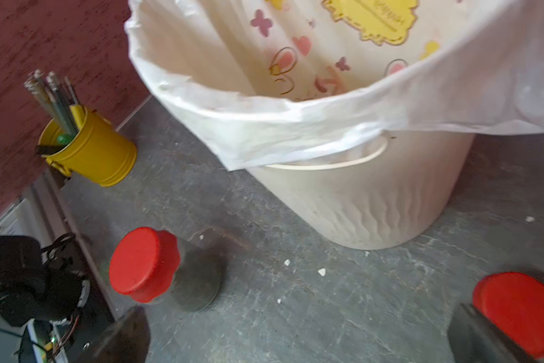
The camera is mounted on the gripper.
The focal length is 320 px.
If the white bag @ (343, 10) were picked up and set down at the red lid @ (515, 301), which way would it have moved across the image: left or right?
right
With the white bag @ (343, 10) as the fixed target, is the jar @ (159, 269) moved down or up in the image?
up
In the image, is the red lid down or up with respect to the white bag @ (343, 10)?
down
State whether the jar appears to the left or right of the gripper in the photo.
left
